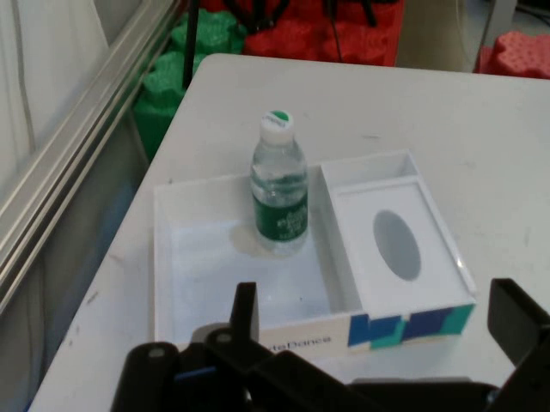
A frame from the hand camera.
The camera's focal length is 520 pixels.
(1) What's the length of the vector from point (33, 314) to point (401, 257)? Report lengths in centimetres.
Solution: About 65.5 centimetres.
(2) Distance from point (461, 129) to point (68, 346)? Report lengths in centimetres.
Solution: About 57.7 centimetres.
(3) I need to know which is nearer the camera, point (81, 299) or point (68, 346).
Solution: Point (68, 346).
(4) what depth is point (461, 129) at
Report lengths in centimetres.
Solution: About 74.1 centimetres.
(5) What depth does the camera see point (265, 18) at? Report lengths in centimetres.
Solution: About 100.8 centimetres.
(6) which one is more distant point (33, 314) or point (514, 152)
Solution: Point (33, 314).
